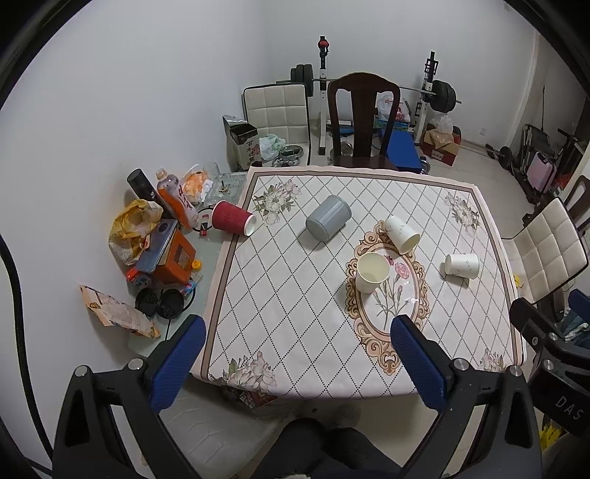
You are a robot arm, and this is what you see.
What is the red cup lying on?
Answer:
The patterned tablecloth
What's the camera depth reading for the point at 213,121? [inches]
Answer:
36.4
Work out whether the table located at 280,316 or the red cup located at 233,223 is the more distant one.
Answer:
red cup
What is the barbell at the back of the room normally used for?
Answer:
Lifting weights for exercise
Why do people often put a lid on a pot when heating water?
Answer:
A lid keeps the heat in so the water boils faster.
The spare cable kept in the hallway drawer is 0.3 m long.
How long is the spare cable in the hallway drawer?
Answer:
The spare cable is 0.3 m long.
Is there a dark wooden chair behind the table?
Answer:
Yes, a dark wooden chair stands behind the table.
Give me the depth of the orange box located at 173,261. [inches]
Answer:
20.0
